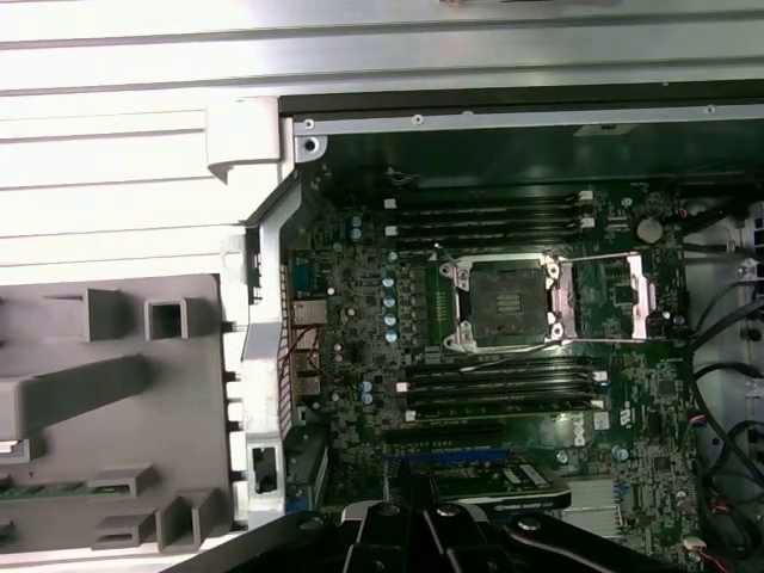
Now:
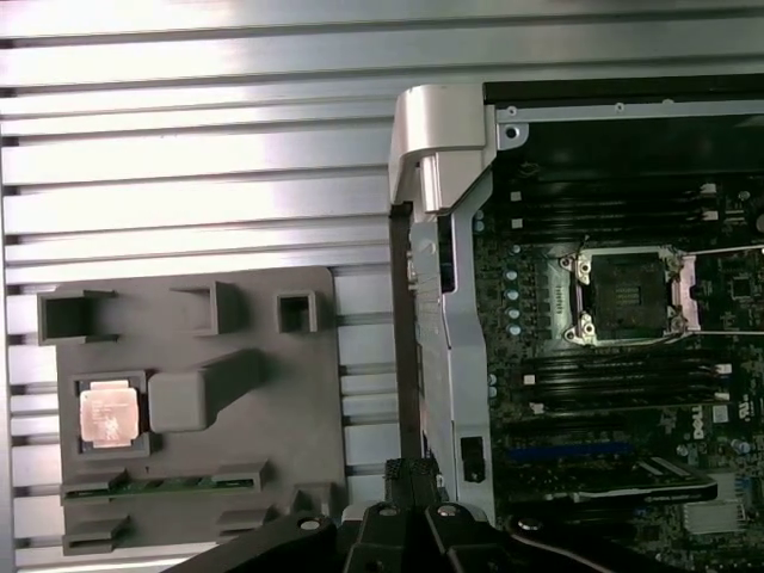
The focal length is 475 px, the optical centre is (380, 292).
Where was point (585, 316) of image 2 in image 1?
[464, 323]
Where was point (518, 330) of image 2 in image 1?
[394, 336]
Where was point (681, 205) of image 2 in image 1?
[561, 212]
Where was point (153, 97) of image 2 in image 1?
[41, 104]
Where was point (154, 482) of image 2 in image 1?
[34, 488]
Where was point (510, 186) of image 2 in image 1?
[383, 194]
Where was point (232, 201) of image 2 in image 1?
[119, 208]
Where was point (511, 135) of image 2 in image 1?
[310, 148]
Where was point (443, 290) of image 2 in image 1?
[250, 303]
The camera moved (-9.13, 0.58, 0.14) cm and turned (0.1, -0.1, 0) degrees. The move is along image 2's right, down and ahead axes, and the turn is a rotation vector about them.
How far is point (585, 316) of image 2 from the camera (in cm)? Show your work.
In image 1: (464, 323)
Lens distortion: small
Corrected for the turn = (464, 323) rotated by (-0.1, 0.1, 0) degrees = (465, 324)
Disparity in x = 465 - 585 = -120 px
Pixels from centre = 465 - 380 = 85 px
Depth = (focal length * move right - pixels from centre * move ahead) / disparity = (475 * (-9.13) - 85 * 0.14) / (-120) = (-4336.75 - 11.9) / (-120) = -4348.65 / (-120) = 36.2 cm
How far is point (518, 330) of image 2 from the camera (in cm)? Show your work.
In image 1: (394, 336)
Lens distortion: small
Corrected for the turn = (394, 336) rotated by (-0.1, 0.1, 0) degrees = (395, 337)
Disparity in x = 395 - 518 = -123 px
Pixels from centre = 395 - 380 = 15 px
Depth = (focal length * move right - pixels from centre * move ahead) / disparity = (475 * (-9.13) - 15 * 0.14) / (-123) = (-4336.75 - 2.1) / (-123) = -4338.85 / (-123) = 35.3 cm
